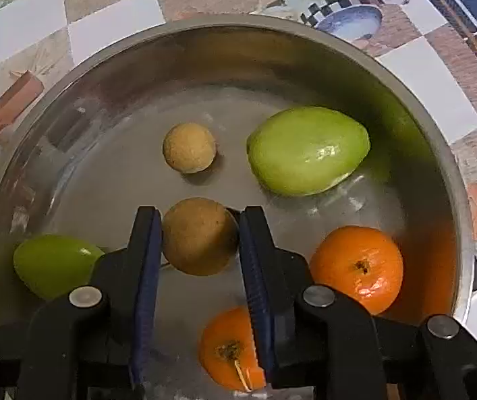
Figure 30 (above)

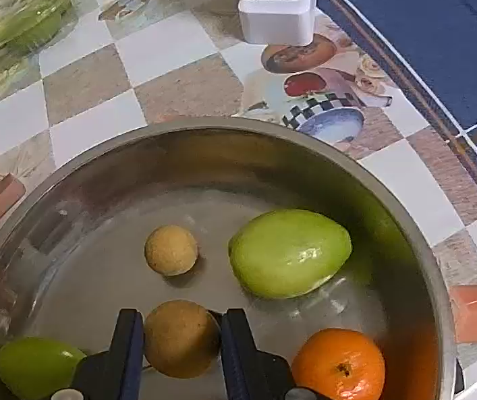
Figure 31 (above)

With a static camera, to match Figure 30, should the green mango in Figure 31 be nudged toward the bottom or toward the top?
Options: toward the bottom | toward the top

toward the top

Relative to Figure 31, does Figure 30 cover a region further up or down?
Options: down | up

down

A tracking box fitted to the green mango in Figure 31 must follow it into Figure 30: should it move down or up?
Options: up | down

up

